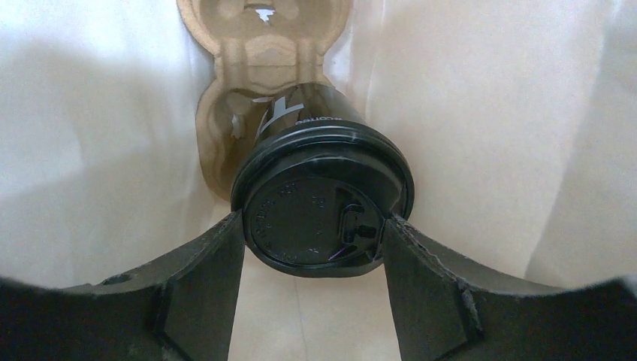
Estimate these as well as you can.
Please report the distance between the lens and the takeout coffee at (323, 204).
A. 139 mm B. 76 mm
A

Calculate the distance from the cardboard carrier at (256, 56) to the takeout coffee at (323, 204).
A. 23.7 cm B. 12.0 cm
B

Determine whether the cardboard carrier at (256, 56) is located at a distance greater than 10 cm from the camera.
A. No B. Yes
B

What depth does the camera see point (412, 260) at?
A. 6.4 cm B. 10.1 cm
B

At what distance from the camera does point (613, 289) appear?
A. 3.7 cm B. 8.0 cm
A

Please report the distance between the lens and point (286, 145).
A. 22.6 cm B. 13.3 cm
B

